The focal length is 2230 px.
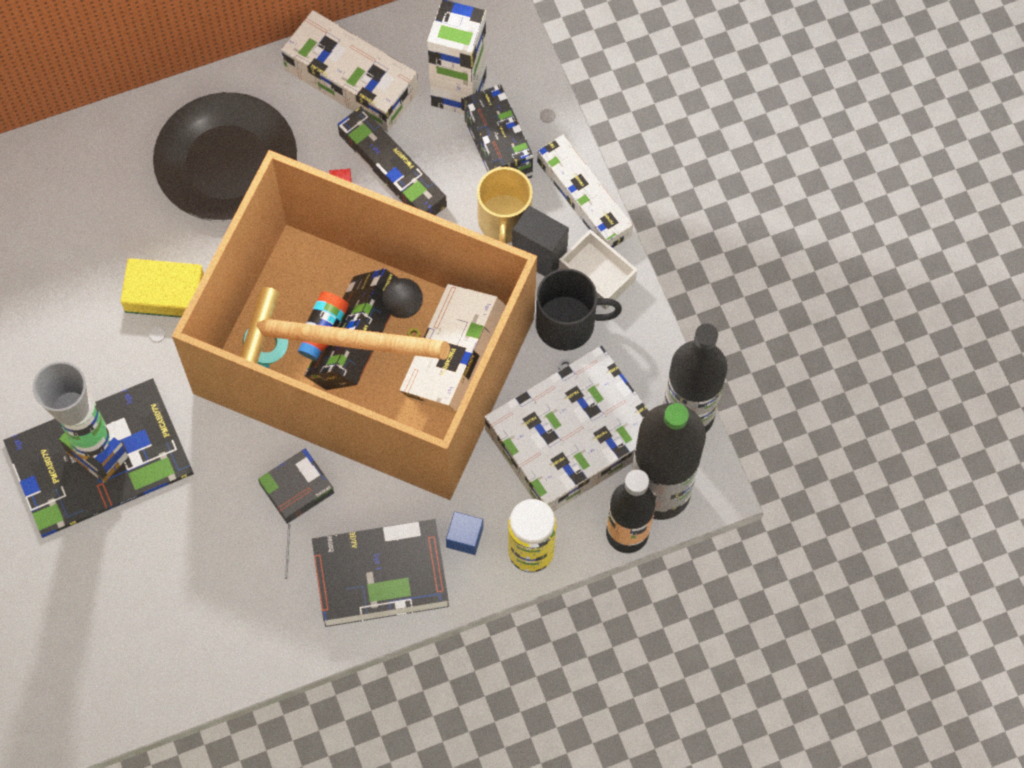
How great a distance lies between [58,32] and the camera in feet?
10.248

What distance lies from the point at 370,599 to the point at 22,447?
0.544 m

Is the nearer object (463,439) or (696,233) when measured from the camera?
(463,439)

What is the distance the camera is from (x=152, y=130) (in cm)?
331.3

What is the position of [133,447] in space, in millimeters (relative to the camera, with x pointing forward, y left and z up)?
(3126, 531, -89)

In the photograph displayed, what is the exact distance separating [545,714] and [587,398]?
92.1 centimetres

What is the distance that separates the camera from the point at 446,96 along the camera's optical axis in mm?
3287

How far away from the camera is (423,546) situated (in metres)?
3.051

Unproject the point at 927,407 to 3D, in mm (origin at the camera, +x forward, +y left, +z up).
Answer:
(4045, -755, -43)

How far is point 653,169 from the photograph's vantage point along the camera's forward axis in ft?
13.819

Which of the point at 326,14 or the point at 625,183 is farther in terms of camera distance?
the point at 625,183

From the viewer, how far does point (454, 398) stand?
306.1cm

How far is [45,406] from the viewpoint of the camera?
284.9 cm

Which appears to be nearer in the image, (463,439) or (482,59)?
(463,439)

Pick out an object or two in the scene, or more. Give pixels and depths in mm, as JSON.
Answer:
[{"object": "mug", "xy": [569, 309], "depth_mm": 3210}, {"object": "box", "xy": [357, 316], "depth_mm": 3107}]

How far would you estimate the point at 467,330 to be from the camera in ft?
10.132

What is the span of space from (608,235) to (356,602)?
64.8cm

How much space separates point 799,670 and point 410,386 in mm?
1124
